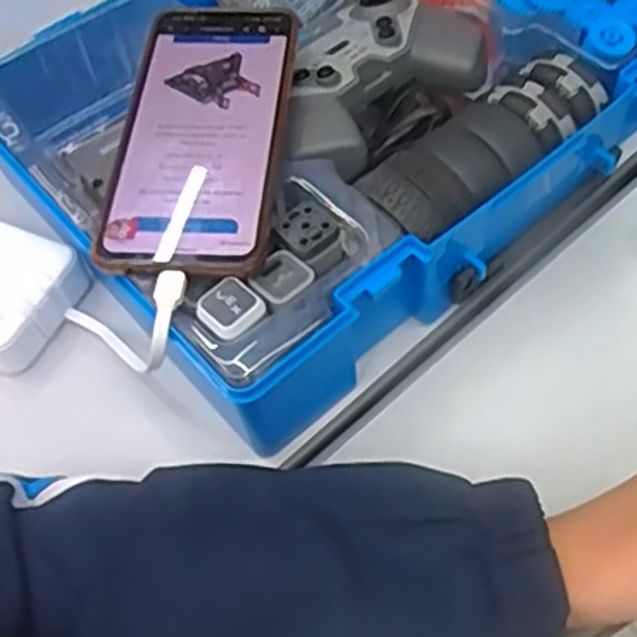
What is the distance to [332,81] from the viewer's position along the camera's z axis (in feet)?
1.356

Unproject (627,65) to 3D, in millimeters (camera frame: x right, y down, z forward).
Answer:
(157, -128, 402)

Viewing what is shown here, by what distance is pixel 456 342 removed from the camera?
407 mm

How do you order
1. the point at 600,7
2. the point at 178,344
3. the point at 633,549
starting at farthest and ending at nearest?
1. the point at 600,7
2. the point at 178,344
3. the point at 633,549

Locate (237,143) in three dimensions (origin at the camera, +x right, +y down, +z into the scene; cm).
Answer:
(-3.7, -8.1, 37.7)

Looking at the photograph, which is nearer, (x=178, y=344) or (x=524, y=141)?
(x=178, y=344)

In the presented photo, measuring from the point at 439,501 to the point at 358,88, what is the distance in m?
0.221

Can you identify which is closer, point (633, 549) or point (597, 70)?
point (633, 549)

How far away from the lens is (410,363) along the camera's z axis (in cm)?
40.3

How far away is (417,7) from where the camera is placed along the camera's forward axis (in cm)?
44.9

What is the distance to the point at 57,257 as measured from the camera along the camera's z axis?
412 mm

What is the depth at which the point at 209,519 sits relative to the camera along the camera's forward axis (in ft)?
1.034

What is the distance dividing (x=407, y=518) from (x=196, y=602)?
0.082 metres

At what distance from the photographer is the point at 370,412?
392 mm

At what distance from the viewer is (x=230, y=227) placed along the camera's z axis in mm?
357

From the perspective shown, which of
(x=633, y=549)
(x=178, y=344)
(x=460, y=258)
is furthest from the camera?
(x=460, y=258)

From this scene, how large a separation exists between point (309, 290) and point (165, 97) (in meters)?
0.124

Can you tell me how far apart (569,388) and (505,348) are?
0.119 feet

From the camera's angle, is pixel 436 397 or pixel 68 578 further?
pixel 436 397

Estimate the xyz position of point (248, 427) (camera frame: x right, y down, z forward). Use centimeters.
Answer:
(-3.1, 4.9, 37.0)

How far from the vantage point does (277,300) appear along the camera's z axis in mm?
351

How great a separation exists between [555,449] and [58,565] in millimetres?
219

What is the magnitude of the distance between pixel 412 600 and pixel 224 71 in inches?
10.24
